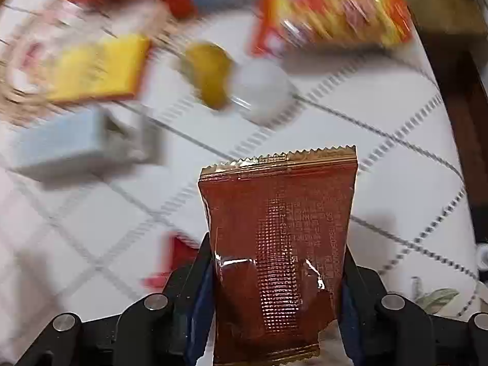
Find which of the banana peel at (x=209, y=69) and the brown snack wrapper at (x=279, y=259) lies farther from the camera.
the banana peel
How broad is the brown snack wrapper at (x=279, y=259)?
41 mm
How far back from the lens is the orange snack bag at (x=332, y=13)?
193 mm
